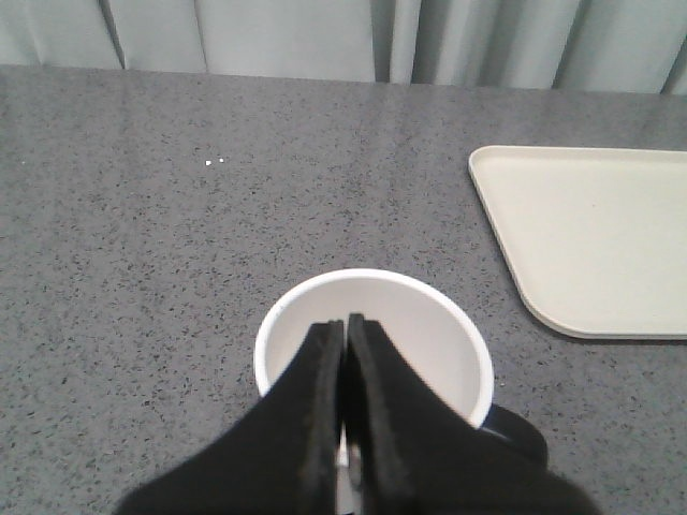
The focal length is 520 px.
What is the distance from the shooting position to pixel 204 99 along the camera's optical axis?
1.794ft

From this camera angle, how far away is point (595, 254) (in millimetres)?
396

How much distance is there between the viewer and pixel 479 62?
2.115ft

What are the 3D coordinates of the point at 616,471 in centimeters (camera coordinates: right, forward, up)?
(13.9, 27.0, -12.1)

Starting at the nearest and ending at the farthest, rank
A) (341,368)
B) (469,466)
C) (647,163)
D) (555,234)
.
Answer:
(469,466) < (341,368) < (555,234) < (647,163)

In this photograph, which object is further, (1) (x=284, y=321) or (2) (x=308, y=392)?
(1) (x=284, y=321)

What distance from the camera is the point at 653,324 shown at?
34.4cm

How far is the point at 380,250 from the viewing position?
386mm

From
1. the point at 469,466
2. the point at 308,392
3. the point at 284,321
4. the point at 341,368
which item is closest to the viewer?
the point at 469,466

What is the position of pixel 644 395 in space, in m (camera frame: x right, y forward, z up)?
(0.173, 0.306, -0.093)

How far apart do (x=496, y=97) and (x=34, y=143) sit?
469 millimetres

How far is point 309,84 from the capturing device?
0.591m

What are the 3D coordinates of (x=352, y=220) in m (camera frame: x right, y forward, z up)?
(0.006, 0.410, 0.010)

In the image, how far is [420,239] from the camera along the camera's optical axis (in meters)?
0.399

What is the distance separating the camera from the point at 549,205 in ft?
1.447

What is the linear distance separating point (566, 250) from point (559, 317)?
7.4 cm

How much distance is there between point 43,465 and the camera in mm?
252

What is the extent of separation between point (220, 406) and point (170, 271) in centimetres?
11.1

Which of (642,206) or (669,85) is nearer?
(642,206)

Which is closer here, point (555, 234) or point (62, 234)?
point (62, 234)

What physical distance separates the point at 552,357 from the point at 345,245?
0.157 meters

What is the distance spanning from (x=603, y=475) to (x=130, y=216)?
0.346 metres

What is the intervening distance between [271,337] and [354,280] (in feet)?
0.161
